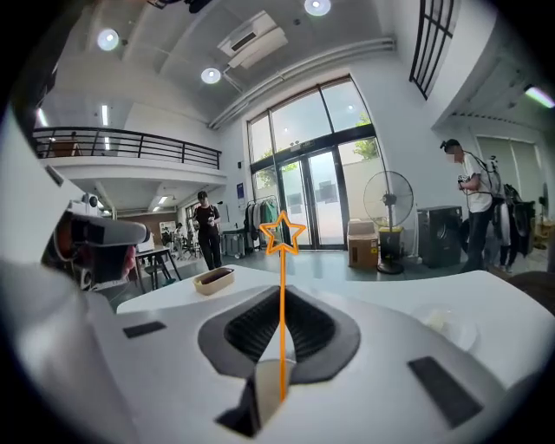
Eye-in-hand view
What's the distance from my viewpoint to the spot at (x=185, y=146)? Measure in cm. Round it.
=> 333 cm, roughly.
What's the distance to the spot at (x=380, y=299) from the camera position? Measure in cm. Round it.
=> Depth: 27 cm.
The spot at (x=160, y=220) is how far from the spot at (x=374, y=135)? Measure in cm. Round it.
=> I get 925 cm.
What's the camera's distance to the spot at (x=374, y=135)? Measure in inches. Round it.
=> The spot at (x=374, y=135) sits about 90 in away.
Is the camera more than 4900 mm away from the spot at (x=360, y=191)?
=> No
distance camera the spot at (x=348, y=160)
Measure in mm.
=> It's about 2714 mm away.
